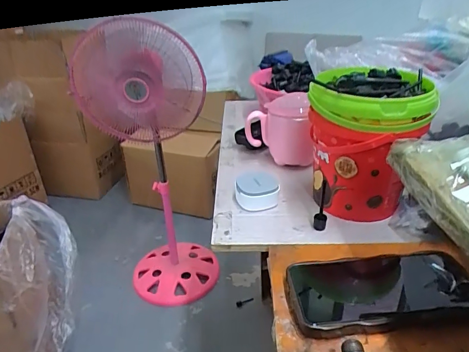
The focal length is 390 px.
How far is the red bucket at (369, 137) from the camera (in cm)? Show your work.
Opposite edges: (370, 67), (370, 222)
Real span ≈ 18.4 cm
Span in pixels = 222 - 67 = 155 px
Distance from the camera = focal length · real span / span in pixels = 390 · 18.4 / 155 = 46.3 cm
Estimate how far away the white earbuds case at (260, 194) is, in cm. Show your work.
Opposite edges: (234, 190), (279, 190)
Real span ≈ 5.9 cm
Span in pixels = 279 - 234 = 45 px
Distance from the camera = focal length · real span / span in pixels = 390 · 5.9 / 45 = 51.1 cm
